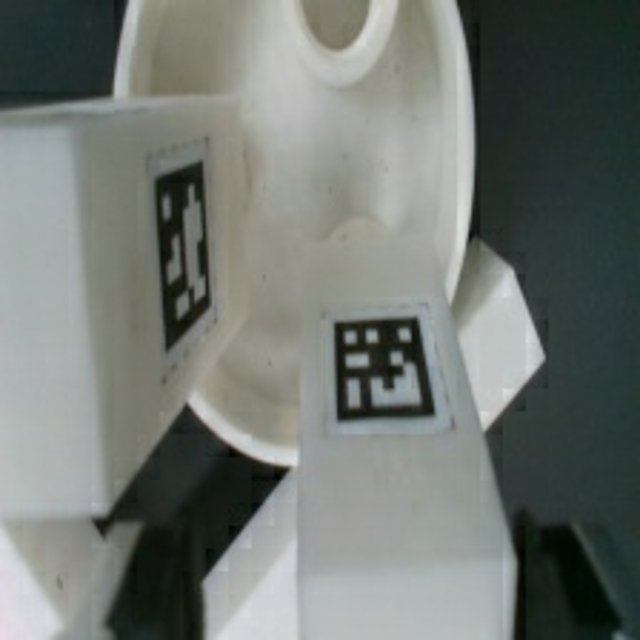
Operator: distance camera the spot at (464,601)
Robot: 7.4 centimeters
Operator: Give me the depth of the spot at (130,247).
Robot: 8.0 centimeters
Operator: What's nearer the camera in this picture, the spot at (95,75) or the spot at (250,470)?
Robot: The spot at (95,75)
Operator: Report the depth value at the spot at (412,98).
Robot: 14.6 centimeters
Operator: How far is it from the spot at (412,98) over to the spot at (244,555)?
Robot: 10.8 centimeters
Operator: What depth does the camera see the spot at (244,555) at?
Robot: 16.6 centimeters
Operator: Report the depth value at the spot at (41,267).
Robot: 6.7 centimeters
